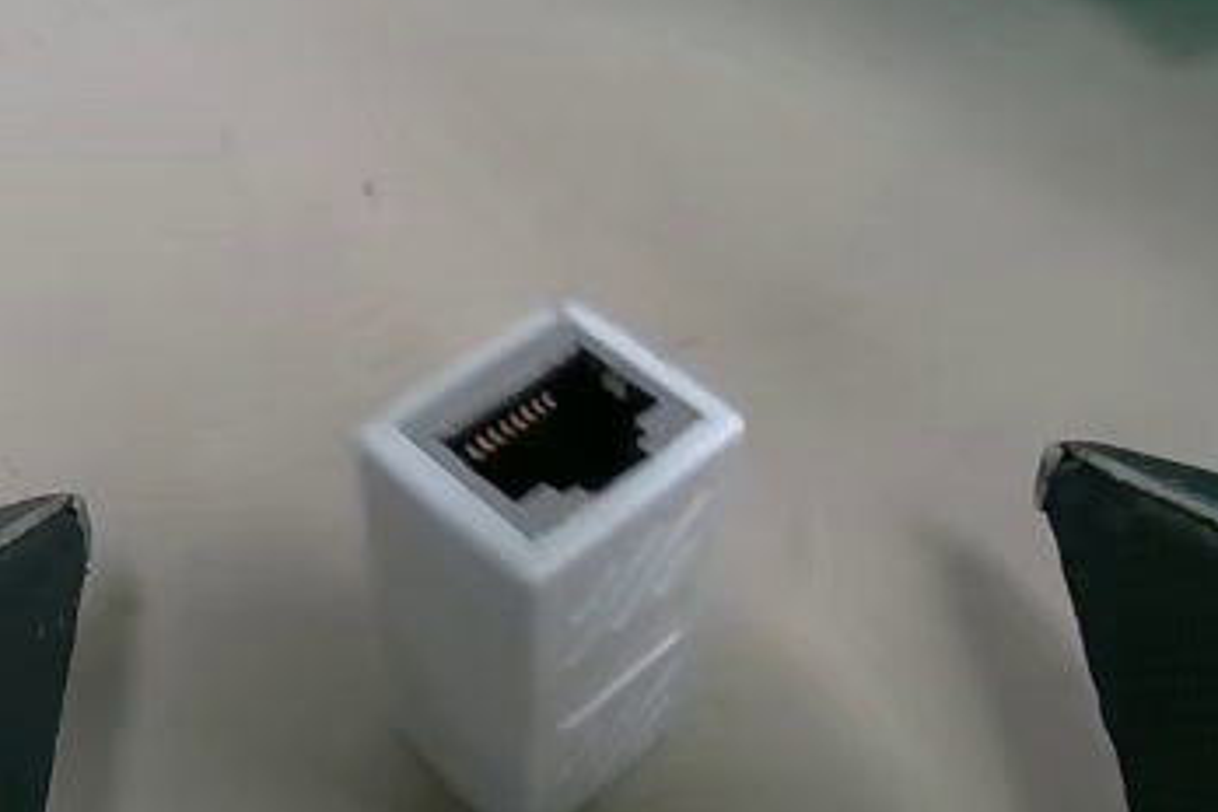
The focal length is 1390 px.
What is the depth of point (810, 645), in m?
0.115
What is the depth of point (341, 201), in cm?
15.5
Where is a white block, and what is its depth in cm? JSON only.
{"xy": [540, 484], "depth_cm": 9.2}
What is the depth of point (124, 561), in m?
0.120
